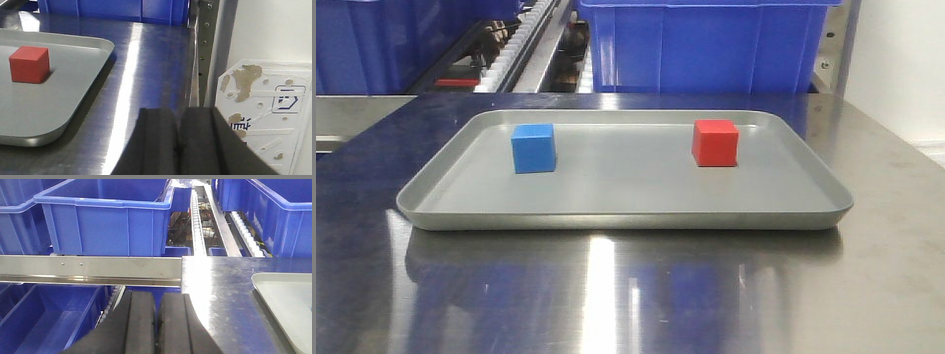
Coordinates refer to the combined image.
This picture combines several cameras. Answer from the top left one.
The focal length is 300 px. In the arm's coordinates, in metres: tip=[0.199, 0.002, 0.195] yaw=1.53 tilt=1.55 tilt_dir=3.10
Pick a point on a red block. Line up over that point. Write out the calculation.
Red block: at (29, 65)
Going straight down, the gripper lands at: (179, 121)
Error right in the picture: about -0.174 m
Error up in the picture: about 0.229 m
Picture right, in the arm's axes = (cos(yaw), sin(yaw)) = (cos(1.53), sin(1.53)) = (0.041, 0.999)
Picture up, in the arm's axes = (-sin(yaw), cos(yaw)) = (-0.999, 0.041)
Move = error right * picture right + error up * picture up = -0.174 * (0.041, 0.999) + 0.229 * (-0.999, 0.041) = (-0.236, -0.164) m
Goal = tip + move = (0.199, 0.002) + (-0.236, -0.164) = (-0.037, -0.162) m
Length of the move = sqrt((-0.236)^2 + (-0.164)^2) = 0.287 m
Lined up before the move (within 0.02 m)? 0.287 >= 0.02, so no
